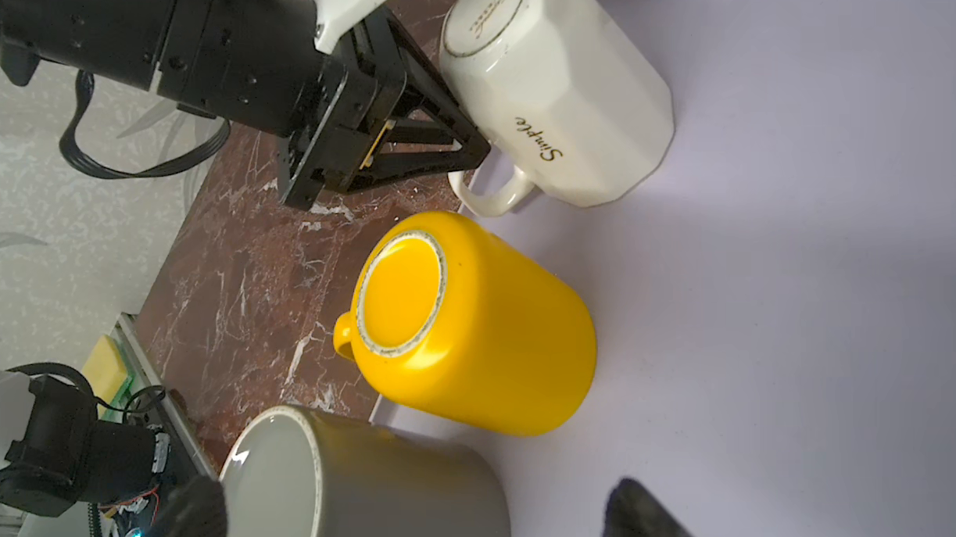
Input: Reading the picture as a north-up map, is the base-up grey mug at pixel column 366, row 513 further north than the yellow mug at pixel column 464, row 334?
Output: no
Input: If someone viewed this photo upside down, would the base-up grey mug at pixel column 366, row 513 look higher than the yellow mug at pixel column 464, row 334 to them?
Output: yes
